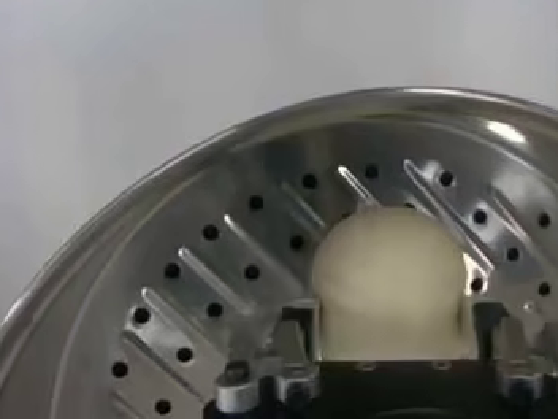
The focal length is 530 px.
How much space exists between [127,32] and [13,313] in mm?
246

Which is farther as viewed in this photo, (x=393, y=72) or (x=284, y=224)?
(x=393, y=72)

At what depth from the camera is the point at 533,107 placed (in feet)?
0.52

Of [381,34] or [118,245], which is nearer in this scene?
[118,245]

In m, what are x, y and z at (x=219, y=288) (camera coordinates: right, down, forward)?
(-0.024, 0.033, 0.234)

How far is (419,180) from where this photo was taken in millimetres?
232

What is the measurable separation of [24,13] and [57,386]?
0.821 ft

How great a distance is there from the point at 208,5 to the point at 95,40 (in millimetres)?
77

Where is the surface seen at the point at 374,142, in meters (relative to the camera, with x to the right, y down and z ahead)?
(0.042, -0.030, 0.227)

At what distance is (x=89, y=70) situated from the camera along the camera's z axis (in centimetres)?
36.7

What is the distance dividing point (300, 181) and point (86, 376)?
11.9 cm

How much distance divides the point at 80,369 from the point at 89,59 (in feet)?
0.71

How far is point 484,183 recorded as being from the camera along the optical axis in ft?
0.76

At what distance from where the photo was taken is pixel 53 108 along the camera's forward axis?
369 mm

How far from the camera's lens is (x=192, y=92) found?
1.215 ft

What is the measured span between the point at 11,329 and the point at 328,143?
0.428 feet

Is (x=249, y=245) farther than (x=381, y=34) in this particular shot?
No

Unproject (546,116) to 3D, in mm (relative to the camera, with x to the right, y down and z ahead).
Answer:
(86, -30, 157)

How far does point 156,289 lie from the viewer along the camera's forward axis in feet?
0.77

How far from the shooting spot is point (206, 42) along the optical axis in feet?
1.21

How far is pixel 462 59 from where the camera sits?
375 millimetres
